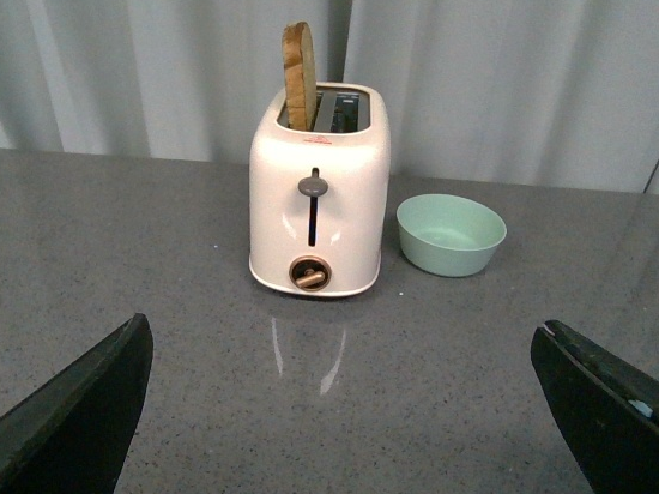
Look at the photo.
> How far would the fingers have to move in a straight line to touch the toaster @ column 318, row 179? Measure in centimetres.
roughly 29.4 centimetres
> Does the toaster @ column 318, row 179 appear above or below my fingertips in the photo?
above
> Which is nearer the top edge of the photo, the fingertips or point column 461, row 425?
the fingertips
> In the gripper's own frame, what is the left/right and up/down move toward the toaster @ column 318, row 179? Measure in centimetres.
1.0 centimetres to the right; 8.7 centimetres down
